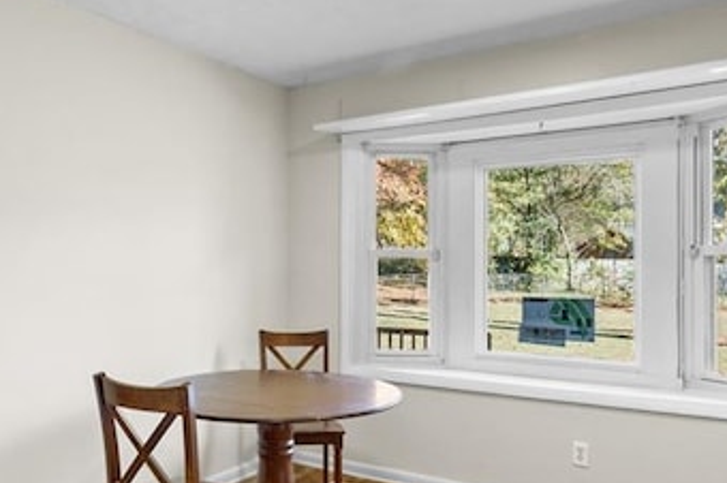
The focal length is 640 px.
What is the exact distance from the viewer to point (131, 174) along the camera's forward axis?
3.09 meters

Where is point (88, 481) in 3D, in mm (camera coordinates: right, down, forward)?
(-1275, 1123, 2778)

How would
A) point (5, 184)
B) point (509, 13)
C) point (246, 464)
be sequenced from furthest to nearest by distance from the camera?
point (246, 464), point (509, 13), point (5, 184)

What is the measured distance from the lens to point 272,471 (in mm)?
2658

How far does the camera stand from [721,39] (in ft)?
10.7

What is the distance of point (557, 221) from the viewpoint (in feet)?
13.0

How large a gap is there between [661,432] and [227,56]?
294 centimetres

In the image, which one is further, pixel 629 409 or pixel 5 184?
pixel 629 409

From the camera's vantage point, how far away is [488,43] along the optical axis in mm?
3665

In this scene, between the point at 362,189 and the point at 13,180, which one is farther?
the point at 362,189

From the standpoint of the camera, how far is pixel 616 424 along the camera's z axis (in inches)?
135

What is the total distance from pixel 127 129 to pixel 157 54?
479mm

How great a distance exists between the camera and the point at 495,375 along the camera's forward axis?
3.95m

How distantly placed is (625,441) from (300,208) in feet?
7.32

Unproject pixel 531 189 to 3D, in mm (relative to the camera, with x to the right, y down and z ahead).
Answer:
(941, -302, 4034)

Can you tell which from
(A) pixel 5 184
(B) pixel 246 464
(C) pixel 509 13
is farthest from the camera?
(B) pixel 246 464

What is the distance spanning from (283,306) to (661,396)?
7.05 ft

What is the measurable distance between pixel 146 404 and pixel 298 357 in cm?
211

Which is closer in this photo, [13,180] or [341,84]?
[13,180]

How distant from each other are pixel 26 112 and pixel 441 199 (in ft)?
8.28

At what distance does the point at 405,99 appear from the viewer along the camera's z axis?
3.92m

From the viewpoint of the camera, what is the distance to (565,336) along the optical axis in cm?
392

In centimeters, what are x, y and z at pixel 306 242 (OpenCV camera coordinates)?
(-39, 1, 425)
